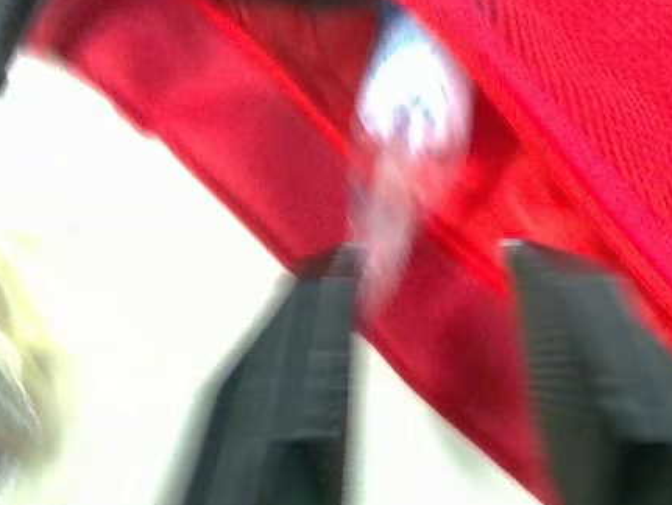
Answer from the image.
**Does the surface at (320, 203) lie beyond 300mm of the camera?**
nope

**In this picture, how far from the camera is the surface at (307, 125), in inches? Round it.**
6in

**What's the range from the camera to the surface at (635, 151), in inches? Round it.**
5in

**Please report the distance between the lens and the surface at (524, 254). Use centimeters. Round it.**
9cm

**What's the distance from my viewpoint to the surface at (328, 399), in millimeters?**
64mm

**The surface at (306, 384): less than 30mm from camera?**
nope

